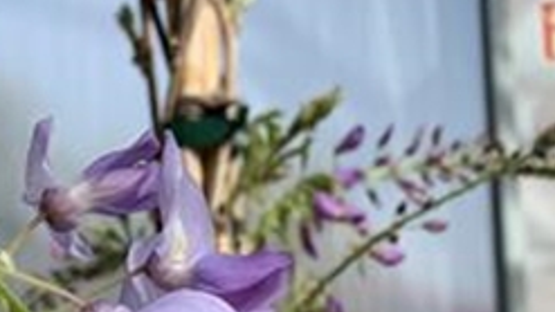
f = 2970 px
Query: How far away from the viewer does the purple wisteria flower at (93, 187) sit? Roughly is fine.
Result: It's 46 centimeters away.
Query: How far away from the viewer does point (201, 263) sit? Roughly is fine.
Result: It's 42 centimeters away.
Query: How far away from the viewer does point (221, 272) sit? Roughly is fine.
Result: It's 42 centimeters away.
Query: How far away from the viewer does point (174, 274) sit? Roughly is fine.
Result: It's 43 centimeters away.
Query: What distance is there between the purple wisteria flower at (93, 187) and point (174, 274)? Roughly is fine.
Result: Best guess: 4 centimeters.
